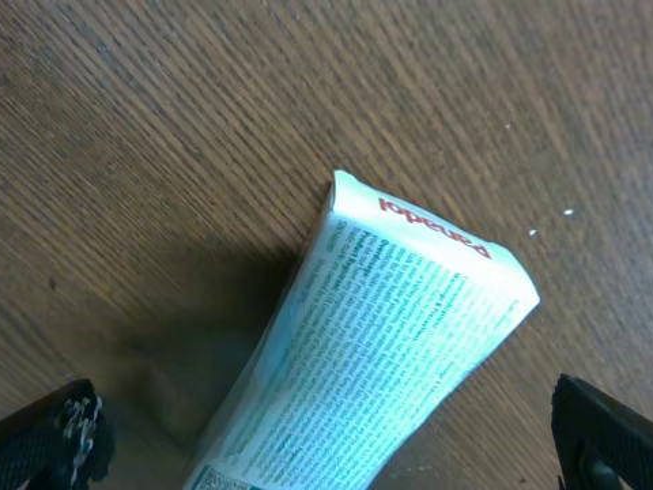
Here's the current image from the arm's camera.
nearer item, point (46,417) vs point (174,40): point (46,417)
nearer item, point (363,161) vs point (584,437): point (584,437)
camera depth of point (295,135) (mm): 109
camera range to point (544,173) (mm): 112
